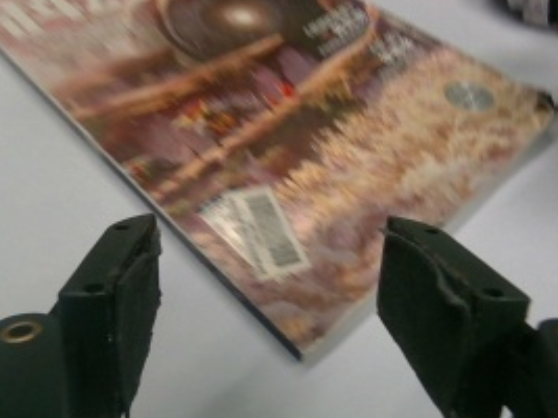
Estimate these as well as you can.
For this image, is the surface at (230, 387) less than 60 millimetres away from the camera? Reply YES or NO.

NO

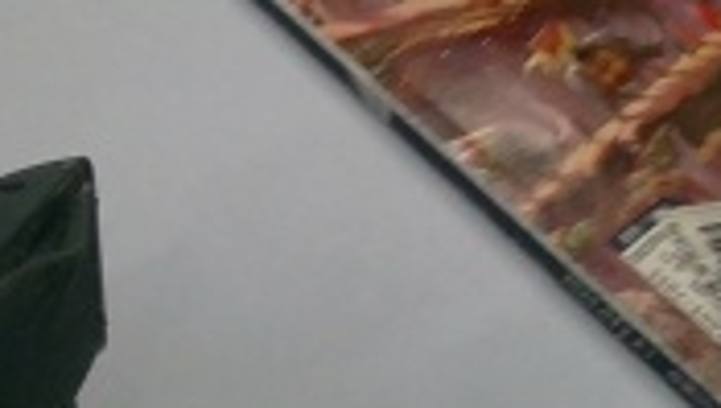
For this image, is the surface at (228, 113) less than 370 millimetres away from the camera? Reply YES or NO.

YES

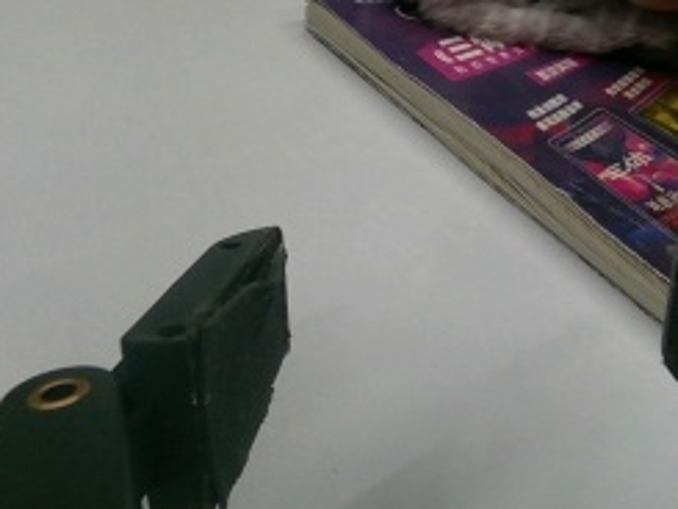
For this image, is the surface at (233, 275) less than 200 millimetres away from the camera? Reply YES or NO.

YES

